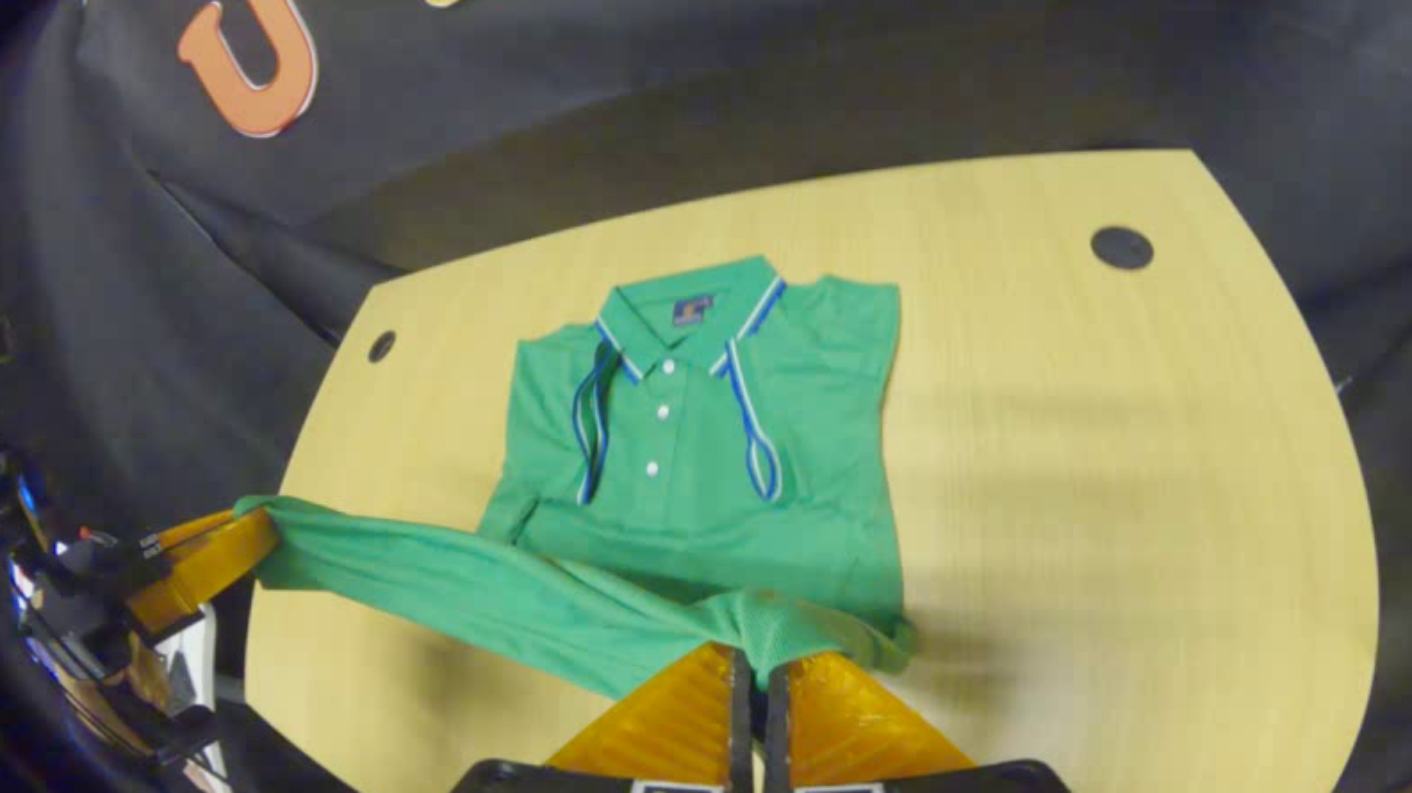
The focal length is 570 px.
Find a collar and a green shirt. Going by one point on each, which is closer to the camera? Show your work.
Collar: pixel (738, 284), depth ≈ 49.2 cm
Green shirt: pixel (692, 480), depth ≈ 39.3 cm
Compare the depths: 39.3 < 49.2
Answer: green shirt
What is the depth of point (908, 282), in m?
0.454
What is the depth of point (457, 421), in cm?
50.4
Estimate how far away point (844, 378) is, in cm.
41.5
